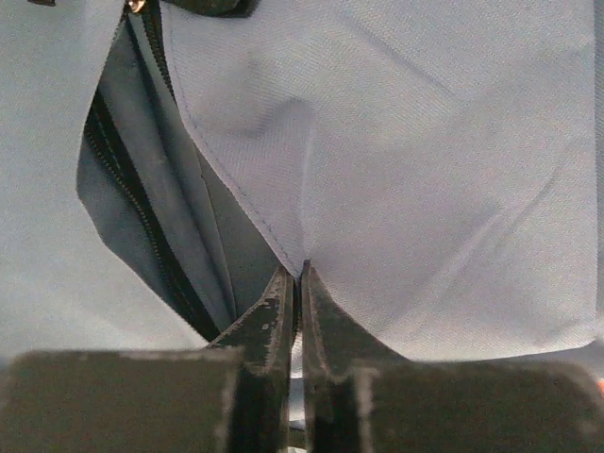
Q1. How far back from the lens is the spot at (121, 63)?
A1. Roughly 148mm.

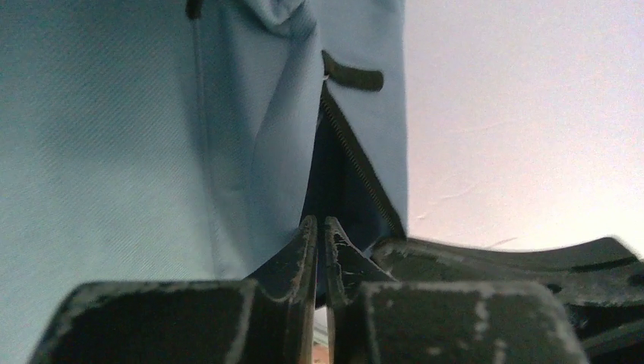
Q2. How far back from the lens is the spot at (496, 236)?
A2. Roughly 524mm.

